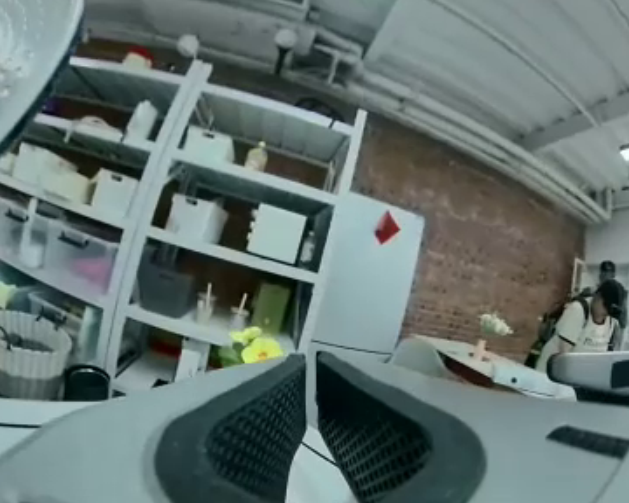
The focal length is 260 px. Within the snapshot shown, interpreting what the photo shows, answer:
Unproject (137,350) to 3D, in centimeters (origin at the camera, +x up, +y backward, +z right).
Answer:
(-71.3, -158.7, -121.6)

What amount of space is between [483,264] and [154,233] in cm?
273.4

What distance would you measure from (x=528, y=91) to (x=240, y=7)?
2.384 metres

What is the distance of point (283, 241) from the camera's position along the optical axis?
1328mm

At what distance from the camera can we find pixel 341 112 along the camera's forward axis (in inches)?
80.88

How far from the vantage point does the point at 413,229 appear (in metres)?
1.505

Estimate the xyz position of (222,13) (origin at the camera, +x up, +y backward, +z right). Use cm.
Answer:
(162.2, -132.6, -62.2)

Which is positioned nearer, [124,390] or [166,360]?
[124,390]

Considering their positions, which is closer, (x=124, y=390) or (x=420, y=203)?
(x=124, y=390)

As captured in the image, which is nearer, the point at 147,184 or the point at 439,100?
the point at 147,184

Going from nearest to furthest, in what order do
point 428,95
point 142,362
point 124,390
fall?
1. point 124,390
2. point 142,362
3. point 428,95

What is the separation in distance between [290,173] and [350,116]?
756mm

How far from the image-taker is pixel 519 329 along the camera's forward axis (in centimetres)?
248.5

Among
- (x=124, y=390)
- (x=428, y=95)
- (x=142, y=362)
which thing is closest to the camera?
(x=124, y=390)

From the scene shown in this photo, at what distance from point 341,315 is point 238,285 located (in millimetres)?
827

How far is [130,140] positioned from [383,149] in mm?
1885

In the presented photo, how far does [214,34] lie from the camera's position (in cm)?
153.9

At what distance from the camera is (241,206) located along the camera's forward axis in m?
1.870

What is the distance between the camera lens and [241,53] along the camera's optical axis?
172.9 centimetres

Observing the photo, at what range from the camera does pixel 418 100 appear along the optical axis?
1767 mm

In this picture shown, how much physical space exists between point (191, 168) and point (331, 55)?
4.186 feet

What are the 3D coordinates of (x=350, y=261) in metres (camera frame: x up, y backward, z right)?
(-0.053, -1.417, 0.193)

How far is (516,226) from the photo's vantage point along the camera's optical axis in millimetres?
2494
